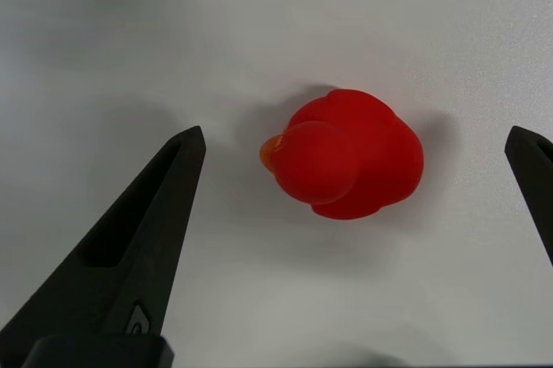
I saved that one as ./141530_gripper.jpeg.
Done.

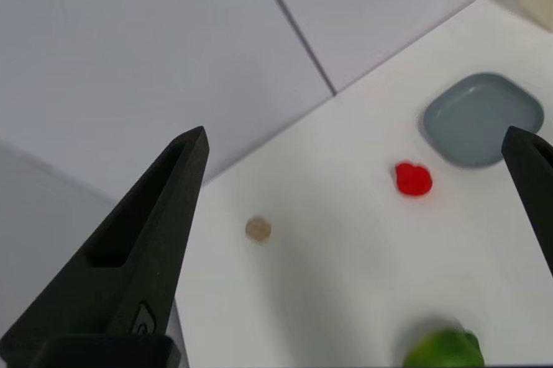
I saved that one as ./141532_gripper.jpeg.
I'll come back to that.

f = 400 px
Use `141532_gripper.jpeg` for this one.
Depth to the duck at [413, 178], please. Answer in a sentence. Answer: The distance from the camera to the duck at [413, 178] is 0.530 meters.
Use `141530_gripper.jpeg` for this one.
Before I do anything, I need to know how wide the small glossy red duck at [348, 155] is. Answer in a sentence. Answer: The width across the small glossy red duck at [348, 155] works out to 0.046 meters.
